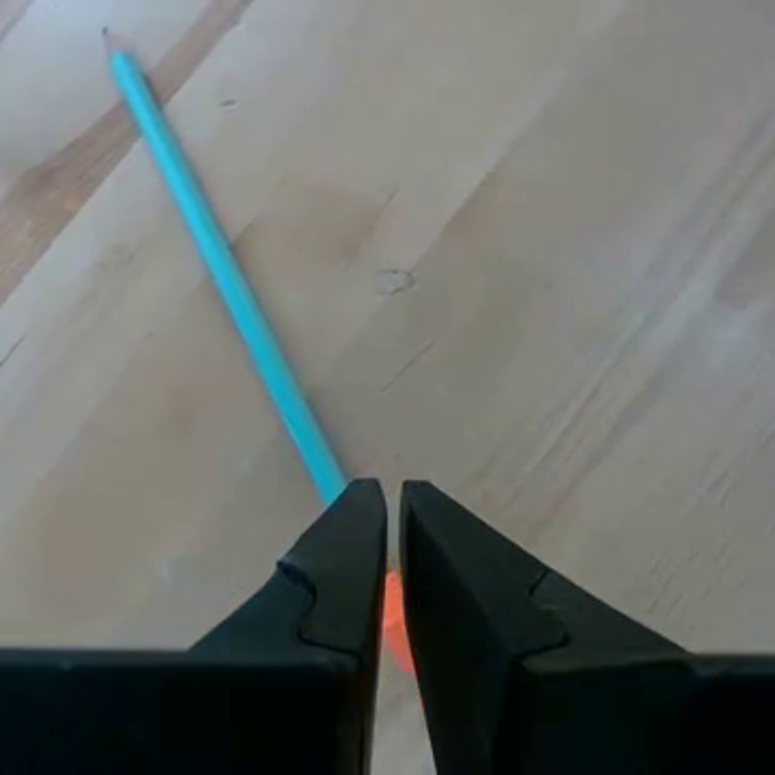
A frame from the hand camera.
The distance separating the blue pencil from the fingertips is 10.6 centimeters.
